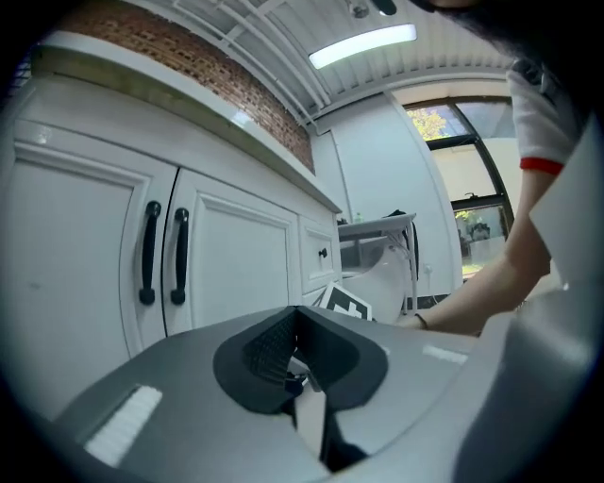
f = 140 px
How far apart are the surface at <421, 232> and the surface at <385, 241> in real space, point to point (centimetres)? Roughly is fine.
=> 35 cm
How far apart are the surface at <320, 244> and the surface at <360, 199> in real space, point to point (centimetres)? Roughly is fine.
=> 111 cm
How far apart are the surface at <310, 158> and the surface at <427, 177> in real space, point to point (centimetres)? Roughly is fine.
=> 135 cm
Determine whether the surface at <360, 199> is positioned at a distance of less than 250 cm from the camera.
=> yes
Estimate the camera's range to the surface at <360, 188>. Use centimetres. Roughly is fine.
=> 136 cm
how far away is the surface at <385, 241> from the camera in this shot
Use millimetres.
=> 1109 mm
